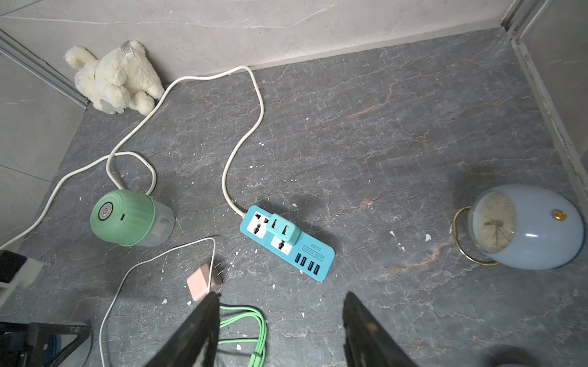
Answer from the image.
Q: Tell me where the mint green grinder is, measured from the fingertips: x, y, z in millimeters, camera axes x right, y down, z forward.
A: (-246, 3, 234)
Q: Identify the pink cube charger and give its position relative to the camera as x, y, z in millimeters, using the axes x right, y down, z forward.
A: (-143, 150, 342)
